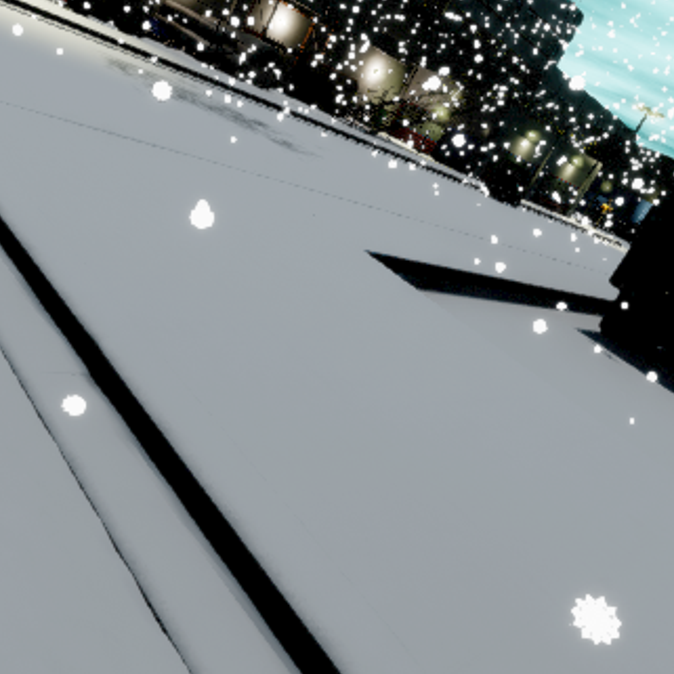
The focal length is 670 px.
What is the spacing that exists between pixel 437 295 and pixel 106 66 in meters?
10.2

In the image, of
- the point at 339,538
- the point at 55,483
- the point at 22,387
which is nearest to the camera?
the point at 55,483

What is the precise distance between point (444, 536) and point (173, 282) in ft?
8.91

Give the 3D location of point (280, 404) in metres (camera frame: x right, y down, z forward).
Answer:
(-0.37, 0.40, 4.27)

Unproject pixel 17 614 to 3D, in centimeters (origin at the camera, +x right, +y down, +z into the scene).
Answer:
(-118, 101, 250)

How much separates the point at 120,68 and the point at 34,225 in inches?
530

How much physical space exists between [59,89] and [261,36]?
2582cm

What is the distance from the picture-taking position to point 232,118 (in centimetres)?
1744

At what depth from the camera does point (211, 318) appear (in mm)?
4903

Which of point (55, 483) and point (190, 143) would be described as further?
point (190, 143)

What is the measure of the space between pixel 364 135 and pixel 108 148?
25.5m

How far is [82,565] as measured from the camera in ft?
9.30

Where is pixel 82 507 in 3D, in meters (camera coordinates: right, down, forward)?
(-1.17, 0.77, 3.09)

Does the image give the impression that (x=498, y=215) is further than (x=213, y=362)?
Yes

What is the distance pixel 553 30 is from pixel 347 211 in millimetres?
51064

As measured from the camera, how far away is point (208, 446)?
3.45m

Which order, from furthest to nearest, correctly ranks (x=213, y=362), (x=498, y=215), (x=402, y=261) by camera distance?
(x=498, y=215), (x=402, y=261), (x=213, y=362)

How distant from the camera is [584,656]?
11.7ft

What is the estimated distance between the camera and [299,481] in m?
3.63

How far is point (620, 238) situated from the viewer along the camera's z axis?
73.6m

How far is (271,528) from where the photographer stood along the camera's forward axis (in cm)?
314

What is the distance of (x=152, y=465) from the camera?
347cm

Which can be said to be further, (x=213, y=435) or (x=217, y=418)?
(x=217, y=418)
